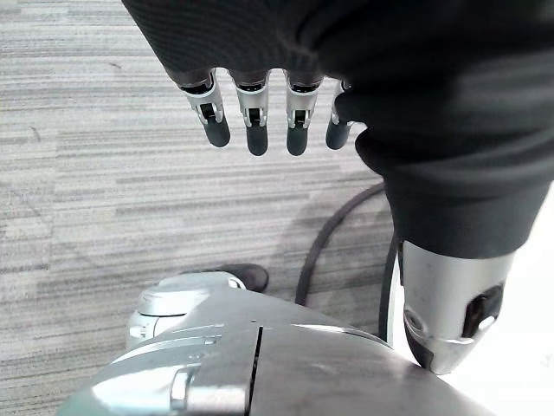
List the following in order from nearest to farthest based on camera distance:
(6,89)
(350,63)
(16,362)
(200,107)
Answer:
(350,63) < (200,107) < (16,362) < (6,89)

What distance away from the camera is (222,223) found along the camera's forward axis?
58.9cm

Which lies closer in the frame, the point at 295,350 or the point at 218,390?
the point at 218,390

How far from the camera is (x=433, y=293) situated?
7.6 centimetres

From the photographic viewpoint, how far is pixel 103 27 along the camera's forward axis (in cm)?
66.6

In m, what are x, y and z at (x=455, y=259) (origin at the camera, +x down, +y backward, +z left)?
(0.011, -0.067, -0.044)

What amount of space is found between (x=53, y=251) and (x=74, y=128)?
278 mm

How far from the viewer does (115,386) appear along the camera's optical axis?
0.088 m

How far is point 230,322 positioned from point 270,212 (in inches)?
18.06

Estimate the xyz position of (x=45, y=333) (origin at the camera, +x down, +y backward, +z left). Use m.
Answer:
(0.220, -0.491, 0.449)

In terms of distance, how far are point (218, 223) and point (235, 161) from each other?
15.5 cm

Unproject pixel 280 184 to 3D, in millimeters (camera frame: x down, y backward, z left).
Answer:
(-78, -631, 7)

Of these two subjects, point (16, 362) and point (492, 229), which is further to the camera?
point (16, 362)

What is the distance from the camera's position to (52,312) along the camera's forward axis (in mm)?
501

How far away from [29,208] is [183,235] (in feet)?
1.028

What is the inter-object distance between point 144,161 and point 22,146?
26.0cm

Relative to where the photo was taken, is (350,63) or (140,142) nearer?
(350,63)

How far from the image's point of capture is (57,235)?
1.761 feet

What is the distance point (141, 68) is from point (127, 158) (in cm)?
24.4

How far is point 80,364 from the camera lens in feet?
1.599

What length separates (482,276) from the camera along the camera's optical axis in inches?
2.66

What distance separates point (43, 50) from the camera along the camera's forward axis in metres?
0.630

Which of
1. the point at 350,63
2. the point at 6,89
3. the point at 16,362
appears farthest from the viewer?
the point at 6,89
